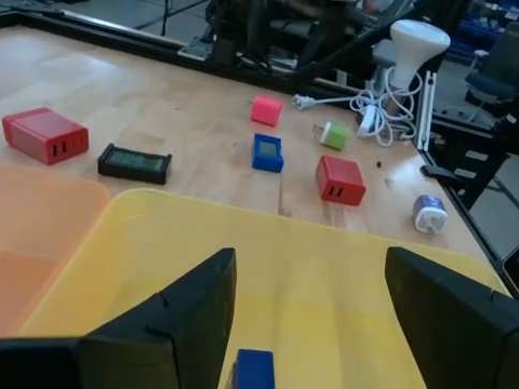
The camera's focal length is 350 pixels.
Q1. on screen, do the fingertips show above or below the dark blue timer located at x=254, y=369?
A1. above

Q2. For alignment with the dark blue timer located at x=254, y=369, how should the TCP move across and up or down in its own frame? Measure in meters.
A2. left: 0.020 / down: 0.059

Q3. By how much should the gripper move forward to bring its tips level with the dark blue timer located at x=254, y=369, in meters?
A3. 0.014

